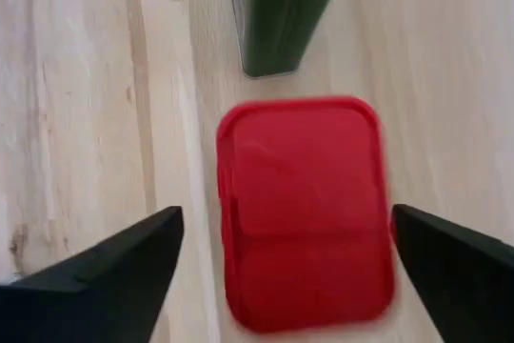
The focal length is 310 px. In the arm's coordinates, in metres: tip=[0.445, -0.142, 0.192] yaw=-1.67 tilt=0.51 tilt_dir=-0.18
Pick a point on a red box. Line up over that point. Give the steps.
Red box: pixel (303, 210)
Going straight down, the gripper lands at: (288, 222)
Error right in the picture: about 0.001 m
Error up in the picture: about 0.004 m
Picture right, in the arm's axes = (cos(yaw), sin(yaw)) = (cos(-1.67), sin(-1.67)) = (-0.099, -0.995)
Picture up, in the arm's axes = (-sin(yaw), cos(yaw)) = (0.995, -0.099)
Move = error right * picture right + error up * picture up = 0.001 * (-0.099, -0.995) + 0.004 * (0.995, -0.099) = (0.004, -0.001) m
Target = tip + move = (0.445, -0.142) + (0.004, -0.001) = (0.449, -0.143) m
Distance to move = sqrt(0.004^2 + (-0.001)^2) = 0.004 m
Lined up before moving (within 0.02 m)? 0.004 < 0.02, so yes
